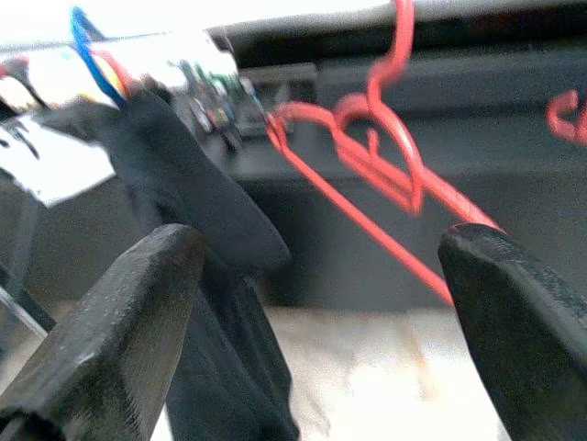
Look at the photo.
How far does the point at (558, 366) lie from the point of view of this shot (millimeters)? A rough figure will do.

60

Is the point at (543, 324) nearer to the point the photo was taken from than the point at (451, 268)? Reply YES or NO.

YES

Report the depth value at the point at (358, 322). Give it in millimeters. A rough figure will do.

983

Give me the depth of the point at (484, 261). Give it in millimeters. A rough figure will do.

78

Can you tell how far the point at (499, 392) is from the camera (millimeters)? A rough figure will do.

75

From where this photo was taken, how far away is the point at (500, 254) (millimeters)? A rough figure will do.

76

Between the point at (558, 366) and the point at (451, 268), how far is it (millimeters)? A rough figure will do.

36

